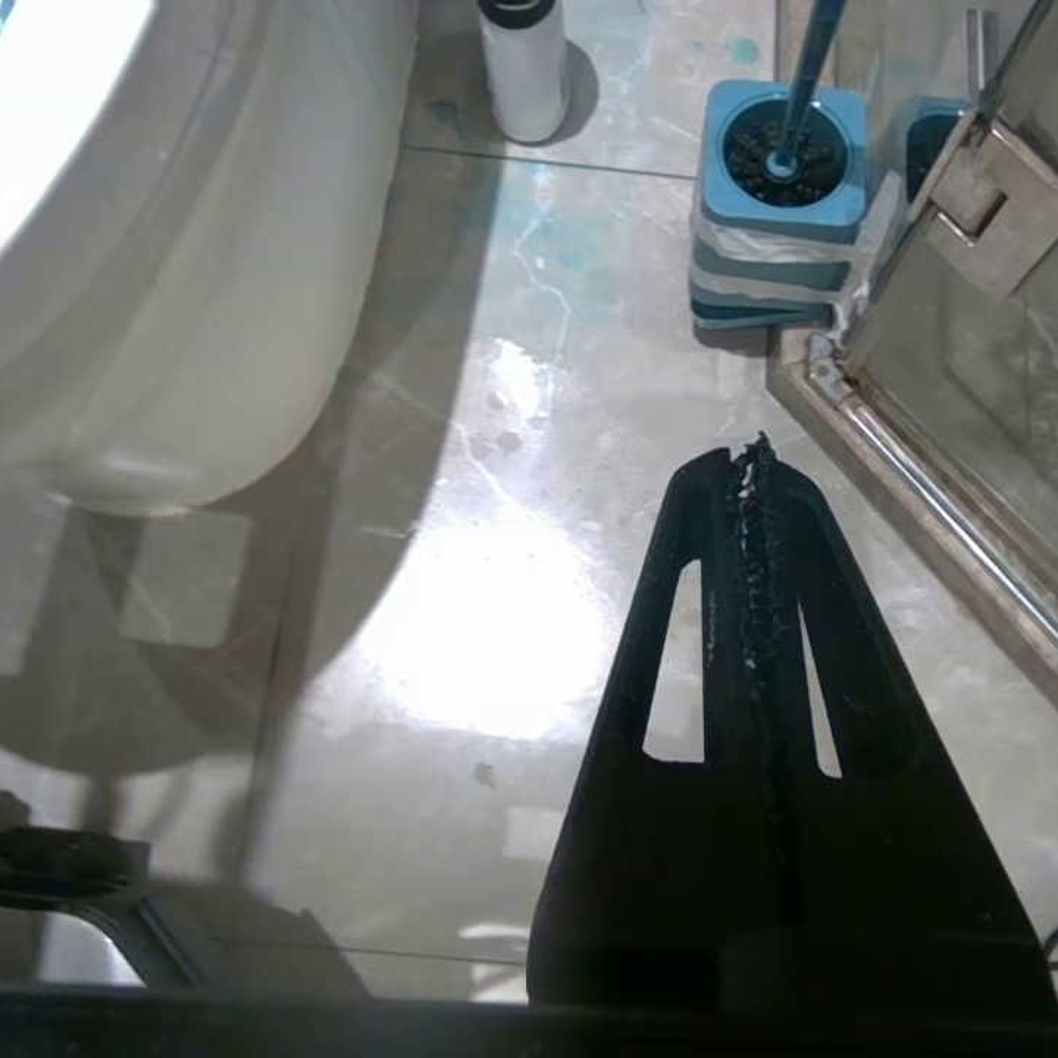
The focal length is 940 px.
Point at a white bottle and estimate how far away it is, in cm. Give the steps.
Position in the image: (525, 66)
Endpoints: (487, 75), (566, 63)
Size in pixels = sqrt((566 - 487)**2 + (75 - 63)**2) = 80 px
True size ~ 5.9 cm
Distance = focal length * true size / size in pixels = 940 * 5.9 / 80 = 69.3 cm
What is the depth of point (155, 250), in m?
0.378
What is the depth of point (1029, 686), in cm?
68.3
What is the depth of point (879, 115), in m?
0.565
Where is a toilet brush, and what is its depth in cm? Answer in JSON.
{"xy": [808, 66], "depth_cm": 50.5}
